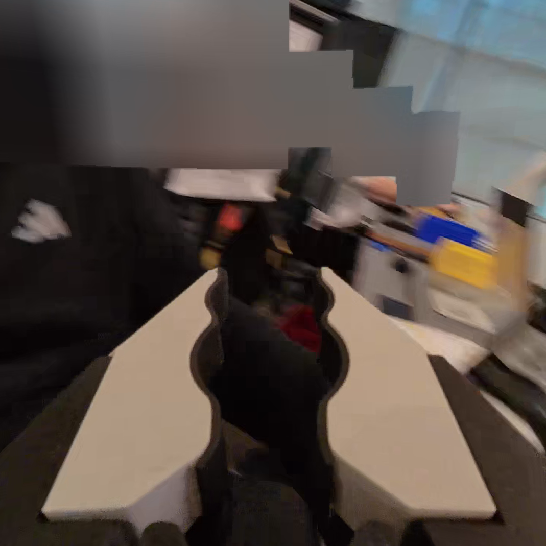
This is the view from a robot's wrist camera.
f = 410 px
(1) How far off is the surface at [542, 290] from whoever took this picture? Roughly is fine.
Solution: Around 469 cm.
(2) 10 cm: is the surface at [411, 447] farther than that from the camera?
Solution: no
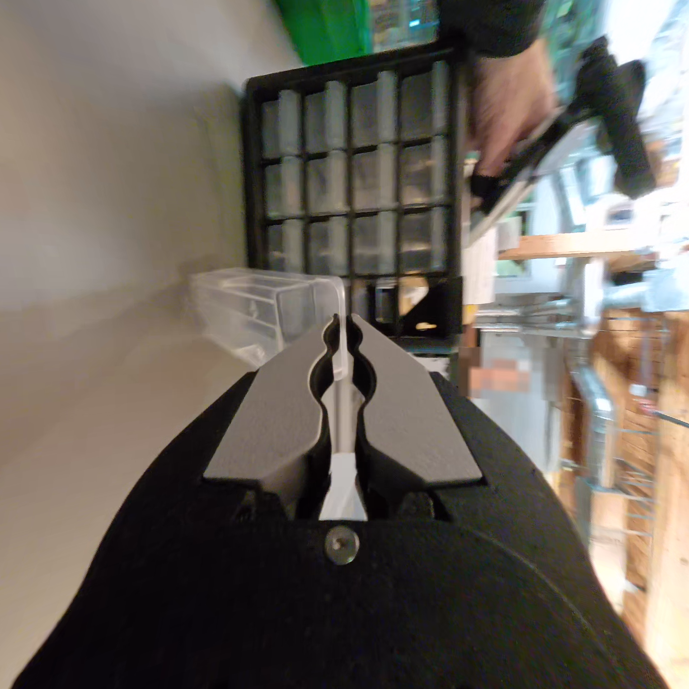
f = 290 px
(3) How far off is the surface at [356, 213] from whoever took this picture? Roughly is fine.
Solution: Around 28 cm.
(4) 9 cm: is the surface at [83, 102] farther than that from the camera?
Solution: yes
